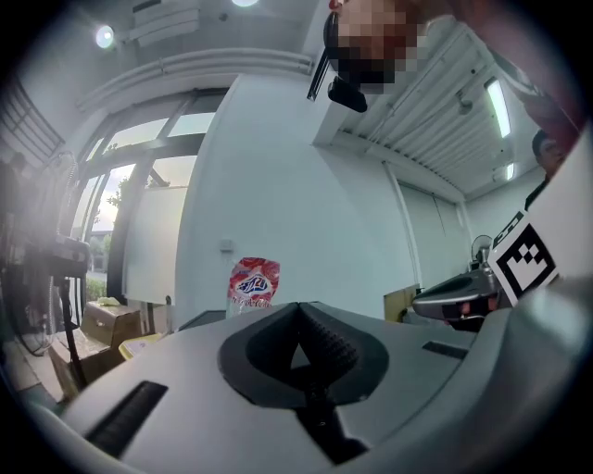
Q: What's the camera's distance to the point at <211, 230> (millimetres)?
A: The camera is 1020 mm from the point at <211, 230>.
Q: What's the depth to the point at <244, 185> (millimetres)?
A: Approximately 1192 mm.
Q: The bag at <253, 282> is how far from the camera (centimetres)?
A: About 54.7 cm from the camera.
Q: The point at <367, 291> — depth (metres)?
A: 1.250 m.
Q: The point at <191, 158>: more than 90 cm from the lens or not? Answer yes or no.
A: Yes
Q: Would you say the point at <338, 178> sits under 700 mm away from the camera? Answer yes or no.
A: No
